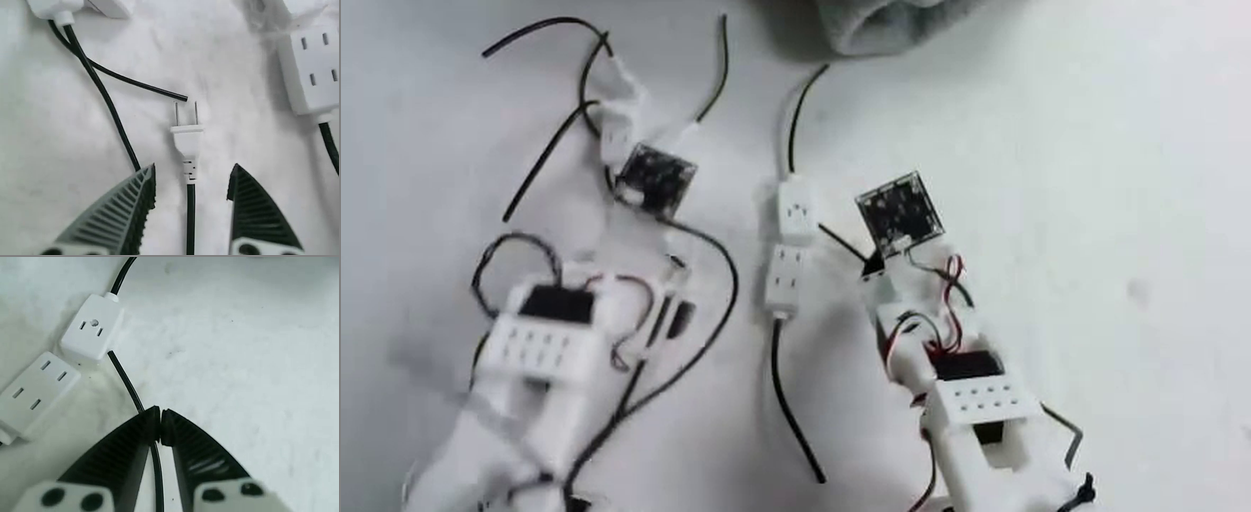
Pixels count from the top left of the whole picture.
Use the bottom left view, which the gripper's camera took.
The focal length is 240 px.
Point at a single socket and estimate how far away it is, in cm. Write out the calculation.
Location: (92, 329)
Opposite edges: (76, 313), (113, 336)
Size in the image = sqrt((113 - 76)**2 + (336 - 313)**2) = 44 px
Actual size ~ 3.1 cm
Depth = focal length * actual size / size in the image = 240 * 3.1 / 44 = 16.9 cm
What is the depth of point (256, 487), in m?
0.081
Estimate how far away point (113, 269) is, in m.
0.217
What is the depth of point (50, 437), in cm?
15.9
